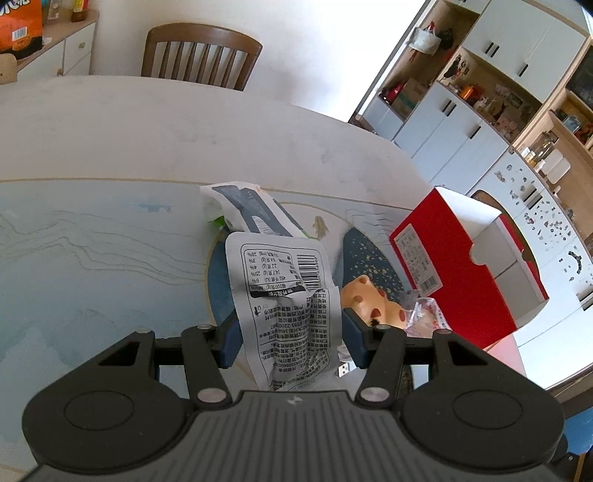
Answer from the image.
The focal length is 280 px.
Operator: So how far is the point at column 433, row 304 from the point at column 449, row 122 (mm)?
Robot: 2363
Operator: I need to know which of the point at column 141, row 136 and the point at column 340, row 385 is farther from the camera.
Robot: point at column 141, row 136
Operator: Depth estimate for the point at column 222, row 123, please. Give it in mm.
Robot: 400
Operator: I need the depth offset of the point at column 449, row 122 relative to the point at column 433, row 304, please. Give it in mm.
Robot: 1693
Operator: What's the length of the vector from the point at column 511, row 230 to the point at column 181, row 373 (mm)?
Robot: 584
Operator: How far does the point at column 511, row 230 lie from the point of view of this shot (mm)?
Robot: 426
Operator: Tell me how far into the scene the point at column 181, row 373 sits, measured from the camera. Give it in mm.
Robot: 180
Operator: How far are the point at column 141, row 136 and the point at column 340, row 385 from each other (mm)?
Robot: 375
